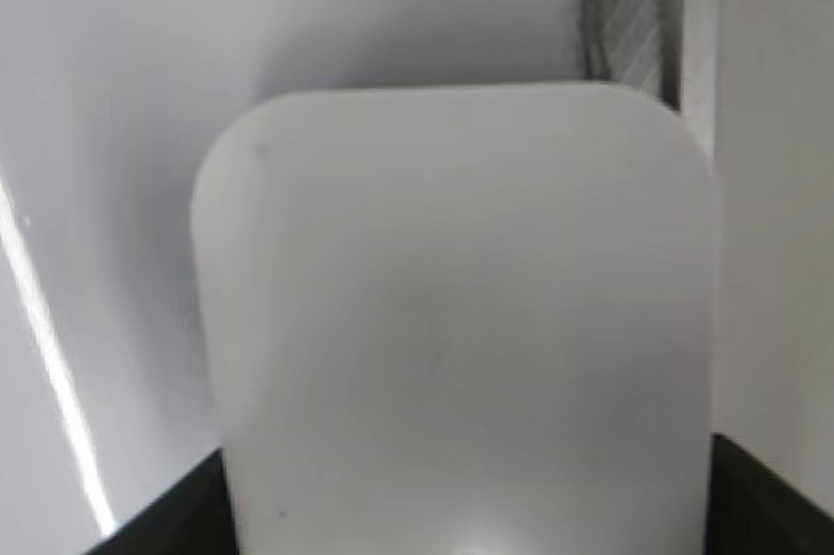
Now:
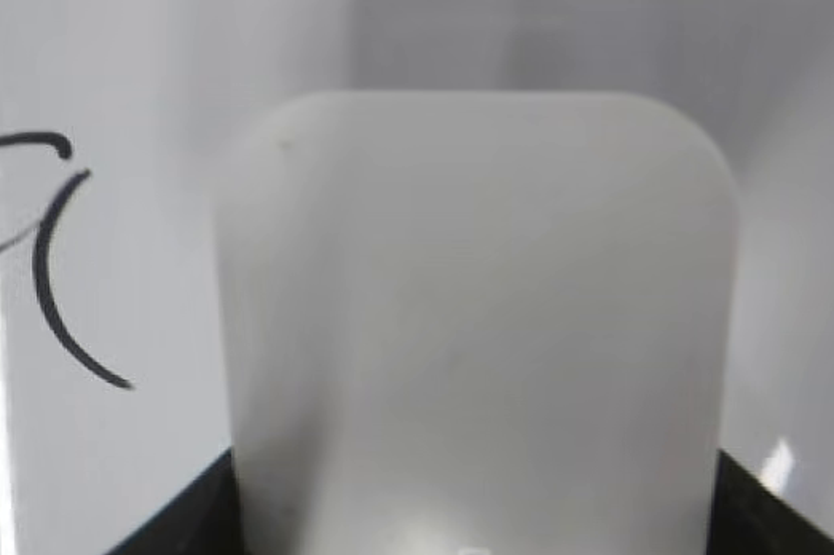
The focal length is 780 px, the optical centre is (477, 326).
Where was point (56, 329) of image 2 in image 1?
out of view
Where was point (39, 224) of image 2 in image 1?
out of view
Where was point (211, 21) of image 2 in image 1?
out of view
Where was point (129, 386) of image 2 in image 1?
out of view
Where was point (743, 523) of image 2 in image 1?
on the gripper
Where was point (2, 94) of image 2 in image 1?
out of view
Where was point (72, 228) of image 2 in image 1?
out of view
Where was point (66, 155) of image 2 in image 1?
out of view
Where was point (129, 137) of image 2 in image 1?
out of view
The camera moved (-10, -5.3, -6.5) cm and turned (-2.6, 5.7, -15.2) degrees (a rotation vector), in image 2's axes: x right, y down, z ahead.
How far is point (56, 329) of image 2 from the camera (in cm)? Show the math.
In image 1: out of view, so can't triangulate
Depth ≈ 18.9 cm
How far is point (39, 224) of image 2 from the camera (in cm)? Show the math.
In image 1: out of view, so can't triangulate
Depth ≈ 17.9 cm
